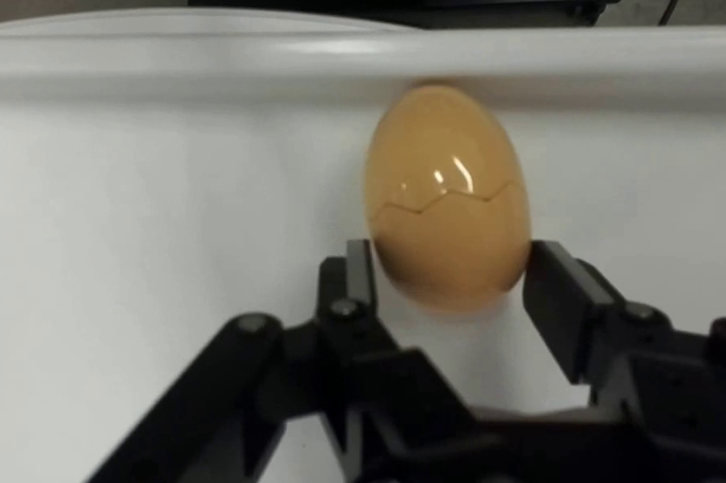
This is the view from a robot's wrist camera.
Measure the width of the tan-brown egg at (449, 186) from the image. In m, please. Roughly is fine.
0.04 metres or so.

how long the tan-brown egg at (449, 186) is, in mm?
About 67 millimetres.

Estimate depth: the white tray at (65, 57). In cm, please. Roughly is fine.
Depth: 19 centimetres.

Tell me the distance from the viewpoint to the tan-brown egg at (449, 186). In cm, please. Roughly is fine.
Somewhere near 16 centimetres.

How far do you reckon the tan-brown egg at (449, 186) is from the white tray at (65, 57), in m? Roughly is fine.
I get 0.13 metres.

